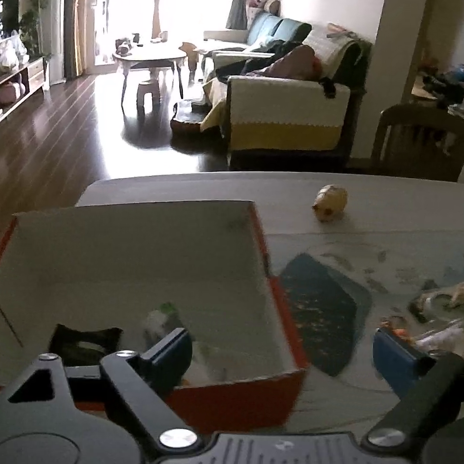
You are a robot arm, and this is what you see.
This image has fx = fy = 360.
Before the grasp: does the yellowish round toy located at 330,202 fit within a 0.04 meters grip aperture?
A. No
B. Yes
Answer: A. No
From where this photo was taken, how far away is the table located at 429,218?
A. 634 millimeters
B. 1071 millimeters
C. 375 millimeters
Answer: A. 634 millimeters
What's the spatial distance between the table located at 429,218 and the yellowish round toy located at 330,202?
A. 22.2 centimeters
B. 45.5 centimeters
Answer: A. 22.2 centimeters
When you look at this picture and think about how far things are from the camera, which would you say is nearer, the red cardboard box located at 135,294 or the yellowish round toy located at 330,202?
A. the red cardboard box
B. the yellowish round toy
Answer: A. the red cardboard box
